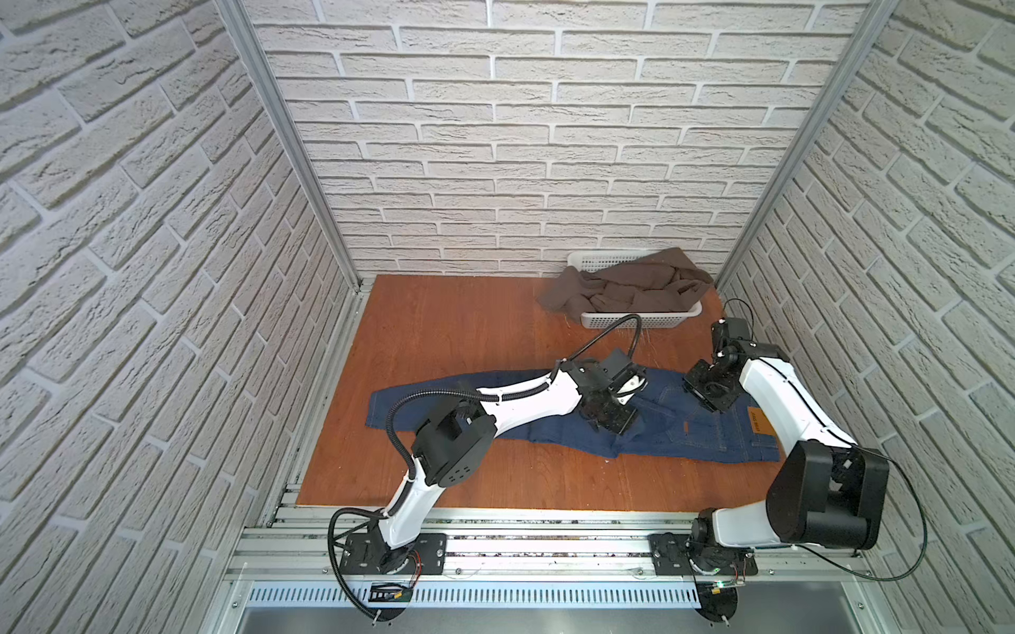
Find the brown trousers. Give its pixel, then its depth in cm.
(665, 280), 115.0 cm
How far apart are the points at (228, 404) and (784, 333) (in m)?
1.26
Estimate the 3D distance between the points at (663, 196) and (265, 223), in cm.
98.1
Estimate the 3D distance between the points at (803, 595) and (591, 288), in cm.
82.9
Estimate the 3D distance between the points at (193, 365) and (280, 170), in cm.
48.9
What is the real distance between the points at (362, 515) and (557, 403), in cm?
38.3
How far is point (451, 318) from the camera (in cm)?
115.7
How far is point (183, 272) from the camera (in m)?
0.62
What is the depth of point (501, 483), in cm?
84.6
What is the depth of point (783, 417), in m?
0.52
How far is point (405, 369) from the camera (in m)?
1.02
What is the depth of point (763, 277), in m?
1.08
